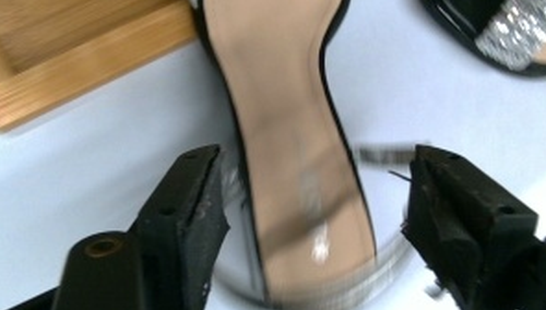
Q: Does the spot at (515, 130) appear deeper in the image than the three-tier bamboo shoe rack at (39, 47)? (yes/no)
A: Yes.
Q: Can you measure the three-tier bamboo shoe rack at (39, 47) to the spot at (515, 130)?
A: 0.277 m.
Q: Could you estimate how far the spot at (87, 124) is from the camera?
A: 0.209 m.
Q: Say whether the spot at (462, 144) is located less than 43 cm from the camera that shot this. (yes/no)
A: Yes.
